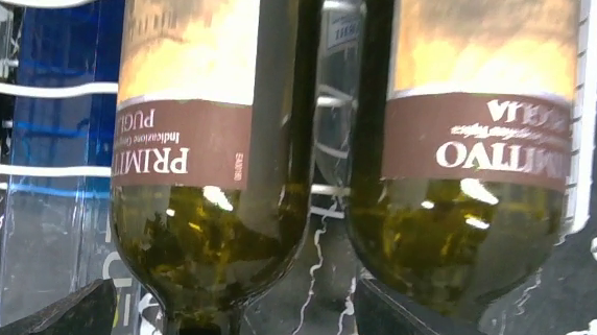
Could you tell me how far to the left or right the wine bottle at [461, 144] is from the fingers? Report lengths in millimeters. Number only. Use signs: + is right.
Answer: 68
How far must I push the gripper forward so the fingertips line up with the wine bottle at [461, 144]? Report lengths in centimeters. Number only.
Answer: 2.3
